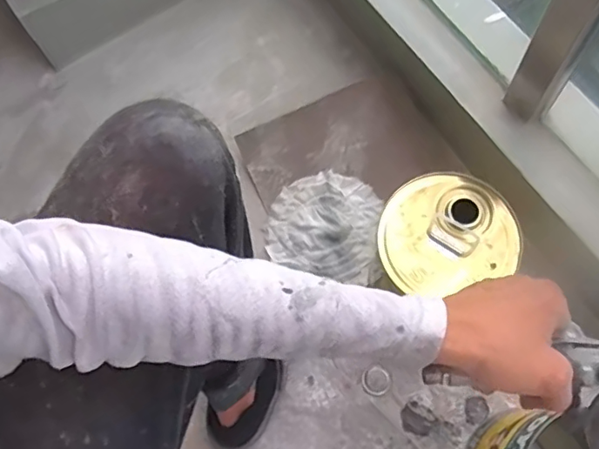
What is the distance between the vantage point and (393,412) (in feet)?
2.422

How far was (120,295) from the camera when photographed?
1.005 ft

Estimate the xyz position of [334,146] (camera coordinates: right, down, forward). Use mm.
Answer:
(56, -123, 867)

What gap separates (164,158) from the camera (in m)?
0.370

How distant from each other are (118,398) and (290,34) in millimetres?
735

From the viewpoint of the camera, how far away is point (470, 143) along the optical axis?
842 mm

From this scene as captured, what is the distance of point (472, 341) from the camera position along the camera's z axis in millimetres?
327

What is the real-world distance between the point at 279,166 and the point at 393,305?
1.825 ft

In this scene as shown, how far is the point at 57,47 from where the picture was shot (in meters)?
0.938

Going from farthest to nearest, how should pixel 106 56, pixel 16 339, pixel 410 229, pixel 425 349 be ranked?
pixel 106 56 > pixel 410 229 > pixel 425 349 > pixel 16 339

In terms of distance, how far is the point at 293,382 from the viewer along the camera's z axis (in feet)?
2.489

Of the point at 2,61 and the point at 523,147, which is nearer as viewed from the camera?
the point at 523,147

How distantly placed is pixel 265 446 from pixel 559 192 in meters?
0.513

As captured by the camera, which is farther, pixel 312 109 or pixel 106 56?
pixel 106 56

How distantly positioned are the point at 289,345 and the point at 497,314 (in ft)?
0.426

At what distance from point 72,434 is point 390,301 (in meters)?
0.226

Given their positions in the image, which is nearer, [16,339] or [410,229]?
[16,339]

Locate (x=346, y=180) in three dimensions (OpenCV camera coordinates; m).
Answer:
(0.073, -0.068, 0.856)

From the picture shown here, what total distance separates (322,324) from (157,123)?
0.179 meters

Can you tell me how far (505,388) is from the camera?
0.329 meters

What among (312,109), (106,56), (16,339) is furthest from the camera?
(106,56)

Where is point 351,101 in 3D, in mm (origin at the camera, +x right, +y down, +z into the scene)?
(81, -193, 860)

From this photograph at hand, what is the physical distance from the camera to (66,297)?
0.984 feet
